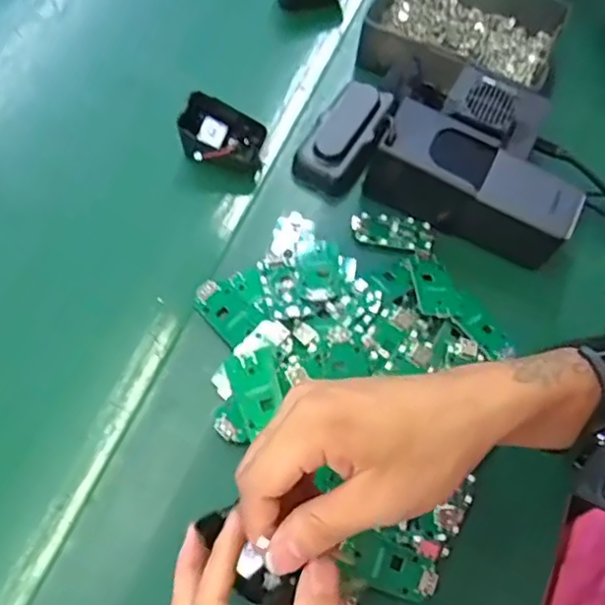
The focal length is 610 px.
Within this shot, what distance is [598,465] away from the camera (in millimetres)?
294

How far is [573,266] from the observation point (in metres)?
0.509

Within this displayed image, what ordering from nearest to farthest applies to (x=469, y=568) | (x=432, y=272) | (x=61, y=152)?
(x=469, y=568) → (x=432, y=272) → (x=61, y=152)

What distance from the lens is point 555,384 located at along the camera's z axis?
11.55 inches

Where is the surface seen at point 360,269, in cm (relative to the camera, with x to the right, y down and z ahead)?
(4.4, -2.4, 47.3)

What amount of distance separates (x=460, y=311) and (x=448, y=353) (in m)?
0.044

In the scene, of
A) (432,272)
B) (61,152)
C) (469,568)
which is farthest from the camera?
(61,152)

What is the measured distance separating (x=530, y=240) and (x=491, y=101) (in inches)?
4.39

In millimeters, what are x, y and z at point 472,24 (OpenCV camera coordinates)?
(159, -258, 604)

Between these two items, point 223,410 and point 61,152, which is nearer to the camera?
point 223,410

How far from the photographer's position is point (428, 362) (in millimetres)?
425

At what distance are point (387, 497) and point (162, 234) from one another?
1.512ft

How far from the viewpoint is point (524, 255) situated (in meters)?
0.500

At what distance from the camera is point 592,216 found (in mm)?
519

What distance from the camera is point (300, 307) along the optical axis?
0.437 m

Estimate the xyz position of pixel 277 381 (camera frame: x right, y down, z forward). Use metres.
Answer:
(-0.017, 0.054, 0.406)

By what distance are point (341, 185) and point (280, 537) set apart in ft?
1.055

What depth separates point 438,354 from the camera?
43.3 cm

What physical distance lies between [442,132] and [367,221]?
85 mm

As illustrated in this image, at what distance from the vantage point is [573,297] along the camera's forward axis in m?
0.499

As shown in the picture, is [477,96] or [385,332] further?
[477,96]

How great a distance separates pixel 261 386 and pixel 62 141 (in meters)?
0.349
